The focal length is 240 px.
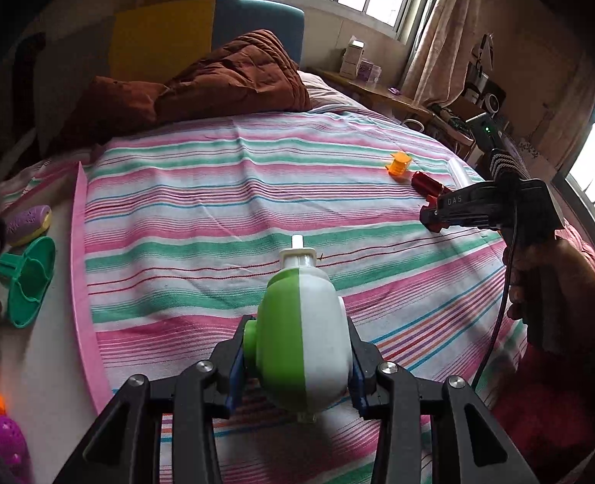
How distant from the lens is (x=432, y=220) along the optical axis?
0.252 meters

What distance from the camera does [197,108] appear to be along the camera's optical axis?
314 millimetres

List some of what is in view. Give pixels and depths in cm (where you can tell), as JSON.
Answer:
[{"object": "brown quilt", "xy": [205, 87], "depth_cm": 30.4}, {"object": "striped bedsheet", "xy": [205, 206], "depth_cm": 20.3}, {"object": "orange case", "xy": [399, 166], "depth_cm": 32.8}, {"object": "green plastic holder", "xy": [27, 282]}]

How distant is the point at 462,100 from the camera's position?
1.404 meters

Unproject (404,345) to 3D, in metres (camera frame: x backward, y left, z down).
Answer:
(-0.150, -0.080, 0.076)

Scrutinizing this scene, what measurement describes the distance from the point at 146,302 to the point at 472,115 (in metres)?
2.360

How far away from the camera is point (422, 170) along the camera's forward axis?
38.9 cm

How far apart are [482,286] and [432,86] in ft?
5.519

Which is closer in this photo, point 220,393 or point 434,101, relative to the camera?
point 220,393

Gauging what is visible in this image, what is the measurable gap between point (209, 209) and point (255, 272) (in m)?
0.079

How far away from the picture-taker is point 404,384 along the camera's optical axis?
0.198 ft

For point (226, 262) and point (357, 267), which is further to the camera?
point (357, 267)

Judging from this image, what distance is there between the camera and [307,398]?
0.065 meters

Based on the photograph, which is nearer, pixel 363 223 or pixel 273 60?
pixel 363 223

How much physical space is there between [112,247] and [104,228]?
0.028m

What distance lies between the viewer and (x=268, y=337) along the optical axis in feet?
0.252

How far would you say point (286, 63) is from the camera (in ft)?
1.433

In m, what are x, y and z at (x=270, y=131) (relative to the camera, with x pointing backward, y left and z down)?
(-0.343, 0.042, -0.175)
